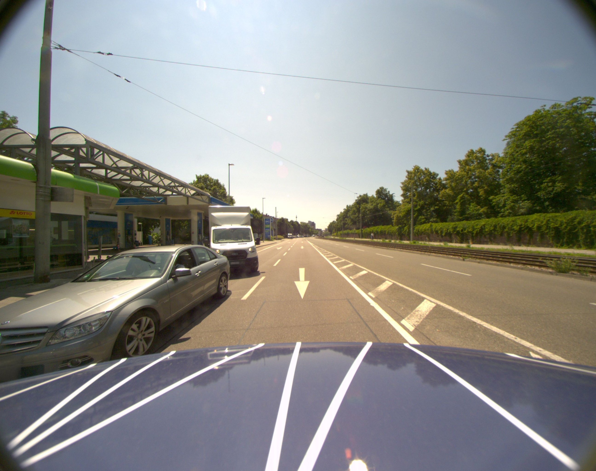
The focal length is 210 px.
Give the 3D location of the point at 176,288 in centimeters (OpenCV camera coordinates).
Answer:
(-209, 86, 357)

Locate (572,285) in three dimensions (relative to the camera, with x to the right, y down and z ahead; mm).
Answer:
(8548, 1500, 6538)

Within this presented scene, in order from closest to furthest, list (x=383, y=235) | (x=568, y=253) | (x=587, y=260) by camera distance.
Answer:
(x=587, y=260)
(x=568, y=253)
(x=383, y=235)

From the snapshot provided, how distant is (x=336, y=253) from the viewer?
17941 millimetres

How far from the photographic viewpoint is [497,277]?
7920mm

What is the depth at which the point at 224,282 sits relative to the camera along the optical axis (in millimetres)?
5603

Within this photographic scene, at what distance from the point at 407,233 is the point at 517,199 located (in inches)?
769

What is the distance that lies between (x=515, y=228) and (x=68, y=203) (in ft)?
105

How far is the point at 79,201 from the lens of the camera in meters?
9.17

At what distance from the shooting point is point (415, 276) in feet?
26.2

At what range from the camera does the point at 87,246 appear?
44.5 feet

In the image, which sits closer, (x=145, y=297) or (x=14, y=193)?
(x=145, y=297)

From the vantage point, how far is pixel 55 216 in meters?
8.32

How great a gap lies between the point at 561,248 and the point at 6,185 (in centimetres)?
3268

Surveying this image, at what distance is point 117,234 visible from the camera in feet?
82.2

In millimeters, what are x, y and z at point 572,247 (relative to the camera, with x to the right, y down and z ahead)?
(21497, 757, 16461)

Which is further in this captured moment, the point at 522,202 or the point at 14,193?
the point at 522,202

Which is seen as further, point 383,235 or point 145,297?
point 383,235

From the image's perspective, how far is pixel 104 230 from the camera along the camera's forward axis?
94.6 feet

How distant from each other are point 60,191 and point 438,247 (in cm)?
2840

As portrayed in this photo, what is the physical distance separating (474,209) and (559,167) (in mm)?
13858

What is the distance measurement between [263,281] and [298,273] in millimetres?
1869

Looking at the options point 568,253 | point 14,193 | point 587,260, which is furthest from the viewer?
point 568,253
